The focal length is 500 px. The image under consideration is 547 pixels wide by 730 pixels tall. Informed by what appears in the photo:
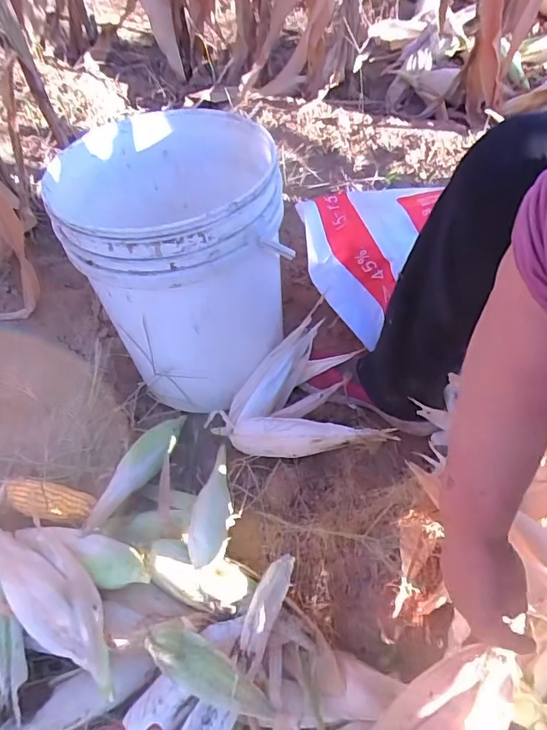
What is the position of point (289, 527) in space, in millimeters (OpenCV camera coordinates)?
(23, 225, 689)

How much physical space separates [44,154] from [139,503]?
101.6 cm

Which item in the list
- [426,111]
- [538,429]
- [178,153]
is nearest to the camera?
[538,429]

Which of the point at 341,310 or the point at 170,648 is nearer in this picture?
the point at 170,648

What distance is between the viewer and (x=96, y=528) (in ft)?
2.246

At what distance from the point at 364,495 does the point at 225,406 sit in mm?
283

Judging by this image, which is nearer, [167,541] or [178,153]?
[167,541]

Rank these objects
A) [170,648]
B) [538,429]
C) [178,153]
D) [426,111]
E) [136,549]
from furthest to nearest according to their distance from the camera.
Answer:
[426,111], [178,153], [136,549], [170,648], [538,429]

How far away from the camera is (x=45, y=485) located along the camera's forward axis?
29.59 inches

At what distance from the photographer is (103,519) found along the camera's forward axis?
692mm

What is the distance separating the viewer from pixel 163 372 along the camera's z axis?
0.747m

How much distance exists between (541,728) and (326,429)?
0.407 metres

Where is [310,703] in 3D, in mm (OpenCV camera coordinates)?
(43, 392, 575)

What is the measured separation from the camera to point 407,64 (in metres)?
1.507

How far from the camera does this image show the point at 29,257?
1105 millimetres

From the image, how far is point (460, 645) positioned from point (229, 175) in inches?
27.83

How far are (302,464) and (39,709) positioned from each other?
436 mm

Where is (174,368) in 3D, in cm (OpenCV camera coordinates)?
(-14.7, 0.5, 73.6)

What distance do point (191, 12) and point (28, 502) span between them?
1381 mm

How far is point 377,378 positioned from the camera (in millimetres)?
667

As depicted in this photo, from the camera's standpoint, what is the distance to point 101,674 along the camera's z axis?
545 millimetres

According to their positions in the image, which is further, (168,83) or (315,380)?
(168,83)

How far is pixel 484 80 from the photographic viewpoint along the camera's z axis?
1282mm
